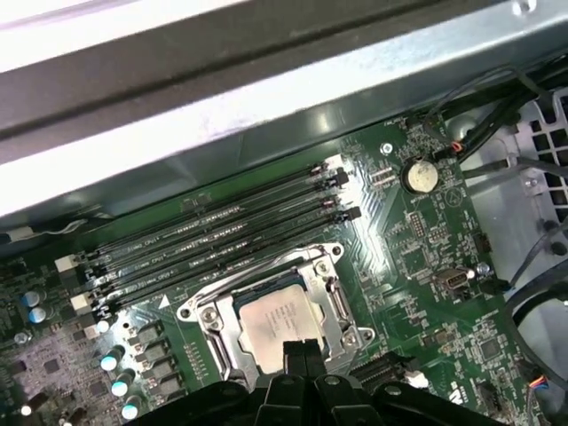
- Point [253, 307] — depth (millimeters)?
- About 196 mm.
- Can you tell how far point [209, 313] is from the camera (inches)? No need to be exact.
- I'd estimate 8 in.
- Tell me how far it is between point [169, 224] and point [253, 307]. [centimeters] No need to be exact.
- Just about 7 cm.
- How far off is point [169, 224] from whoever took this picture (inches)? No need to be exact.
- Close to 8 in.
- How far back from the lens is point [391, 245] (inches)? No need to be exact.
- Its depth is about 9 in.
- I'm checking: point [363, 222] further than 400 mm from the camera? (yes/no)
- no
